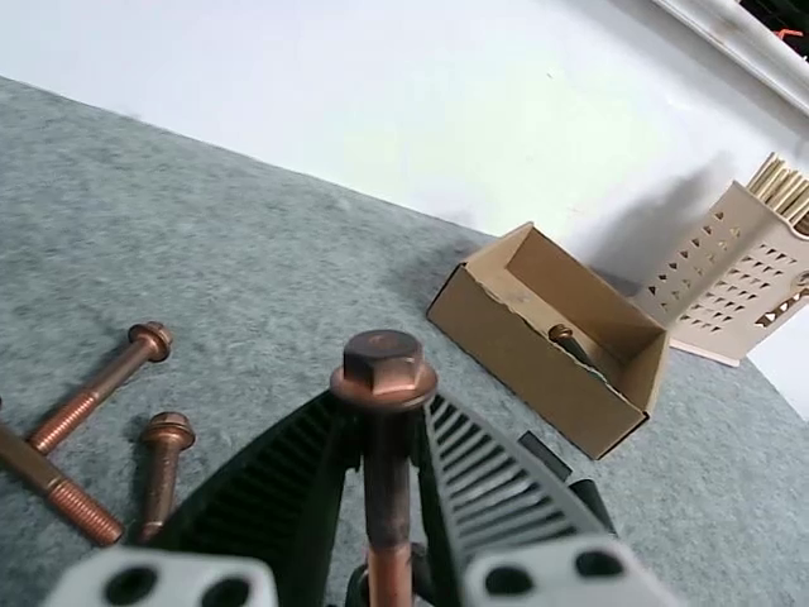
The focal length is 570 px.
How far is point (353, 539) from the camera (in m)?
0.25
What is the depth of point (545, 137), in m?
0.51
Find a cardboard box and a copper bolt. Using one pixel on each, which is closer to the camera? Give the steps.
Cardboard box: at (521, 287), depth ≈ 51.2 cm
Copper bolt: at (149, 340), depth ≈ 25.8 cm
Depths: 25.8 < 51.2
Closer to the camera: copper bolt
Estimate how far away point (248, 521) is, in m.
0.09
